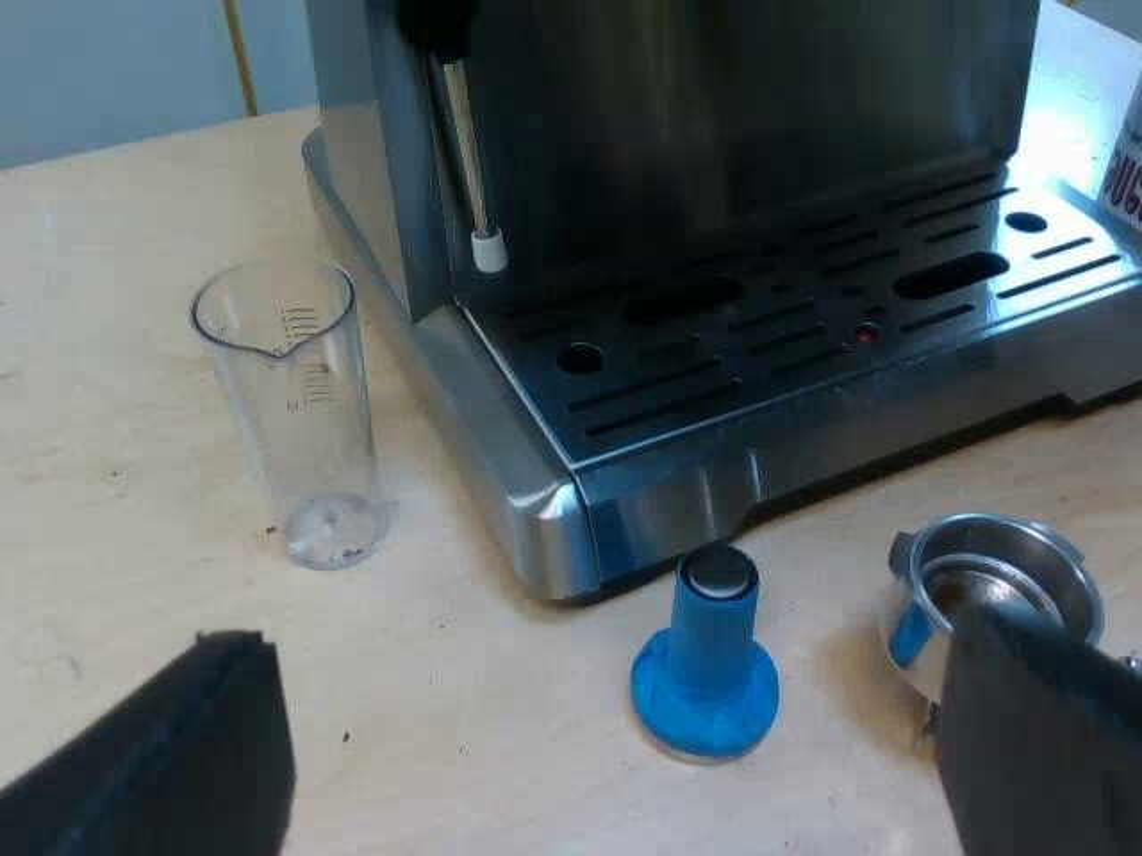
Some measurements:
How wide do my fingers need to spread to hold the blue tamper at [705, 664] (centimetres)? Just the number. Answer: 4.5
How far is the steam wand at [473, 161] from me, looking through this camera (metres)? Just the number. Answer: 0.397
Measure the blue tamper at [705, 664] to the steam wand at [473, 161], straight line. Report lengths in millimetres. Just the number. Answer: 199
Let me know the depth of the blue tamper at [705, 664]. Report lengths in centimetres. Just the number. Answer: 34.0
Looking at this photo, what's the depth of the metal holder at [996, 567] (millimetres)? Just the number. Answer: 357
